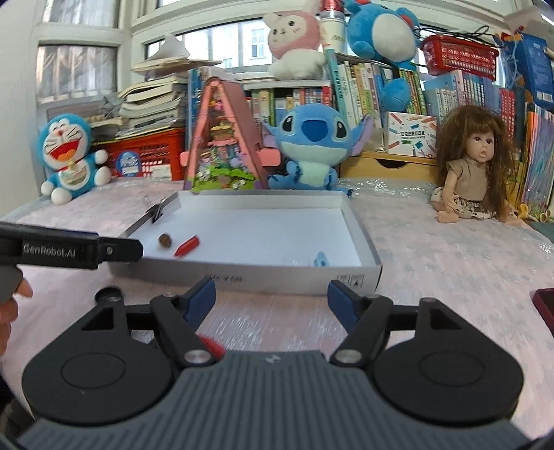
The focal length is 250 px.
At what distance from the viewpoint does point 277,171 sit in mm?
527

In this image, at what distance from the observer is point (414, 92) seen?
50.2cm

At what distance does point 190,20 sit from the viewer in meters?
0.680

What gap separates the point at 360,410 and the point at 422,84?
722mm

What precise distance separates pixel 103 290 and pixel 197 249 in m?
0.134

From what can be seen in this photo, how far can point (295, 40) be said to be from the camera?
1.812 feet

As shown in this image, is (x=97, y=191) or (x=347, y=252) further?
(x=97, y=191)

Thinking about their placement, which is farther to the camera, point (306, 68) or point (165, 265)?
point (306, 68)

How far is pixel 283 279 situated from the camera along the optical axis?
9.26 inches

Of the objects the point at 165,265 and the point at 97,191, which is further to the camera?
the point at 97,191

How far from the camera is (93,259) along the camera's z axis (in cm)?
14.5

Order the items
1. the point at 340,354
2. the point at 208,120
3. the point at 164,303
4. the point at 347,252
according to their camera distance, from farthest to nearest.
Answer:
the point at 208,120, the point at 347,252, the point at 164,303, the point at 340,354

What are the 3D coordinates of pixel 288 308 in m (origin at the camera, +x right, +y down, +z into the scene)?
(0.014, 0.081, 0.229)

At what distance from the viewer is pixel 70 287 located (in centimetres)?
23.5

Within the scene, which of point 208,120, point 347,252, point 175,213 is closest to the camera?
point 347,252

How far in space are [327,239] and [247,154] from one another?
0.239 metres

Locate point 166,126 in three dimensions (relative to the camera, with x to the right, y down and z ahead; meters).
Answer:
(-0.260, -0.226, 0.559)

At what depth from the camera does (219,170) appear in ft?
1.701

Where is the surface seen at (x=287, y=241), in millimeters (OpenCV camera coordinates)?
(19, 28, 345)

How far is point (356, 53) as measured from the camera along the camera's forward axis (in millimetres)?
504

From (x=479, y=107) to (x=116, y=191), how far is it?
2.809 feet

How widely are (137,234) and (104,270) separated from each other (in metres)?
0.078

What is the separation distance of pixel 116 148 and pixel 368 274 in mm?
735
